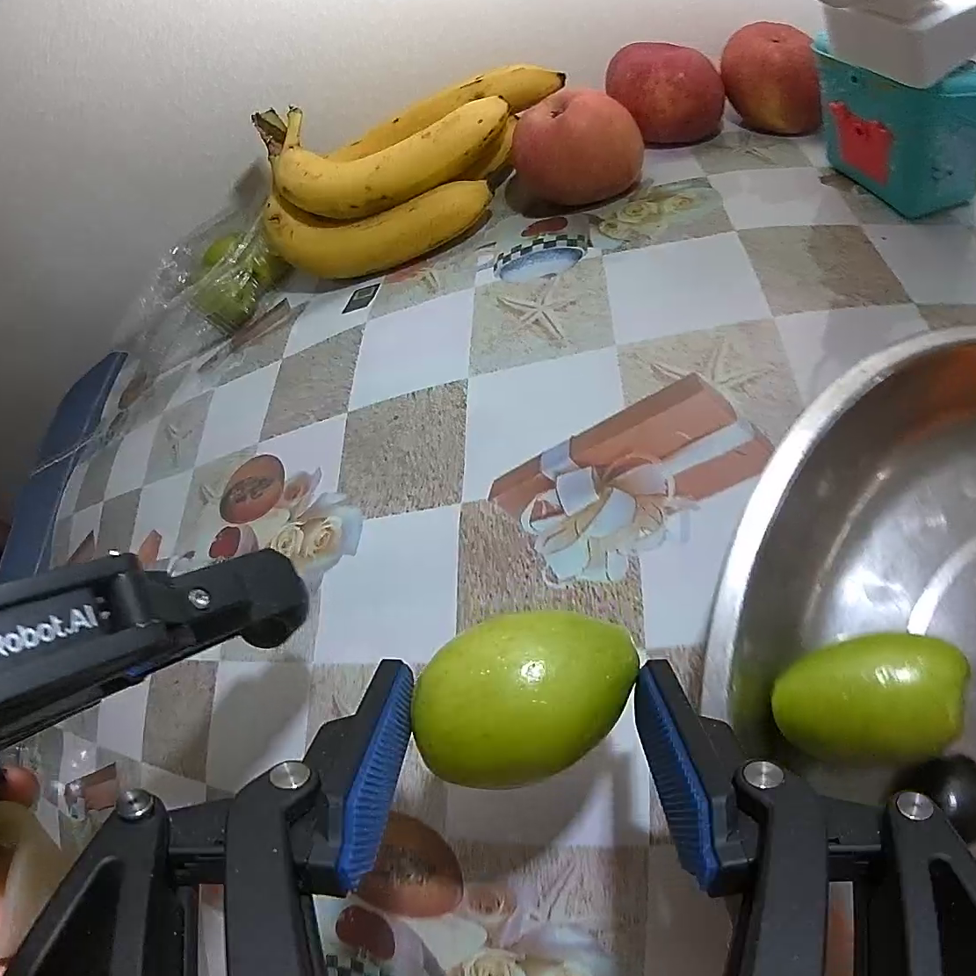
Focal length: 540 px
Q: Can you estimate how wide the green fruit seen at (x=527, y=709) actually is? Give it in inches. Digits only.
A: 1.9
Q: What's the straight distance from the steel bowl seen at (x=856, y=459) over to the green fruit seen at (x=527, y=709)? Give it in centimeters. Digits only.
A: 12.3
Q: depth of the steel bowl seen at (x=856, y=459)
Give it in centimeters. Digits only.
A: 14.1
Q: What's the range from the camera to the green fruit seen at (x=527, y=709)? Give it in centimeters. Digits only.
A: 10.5
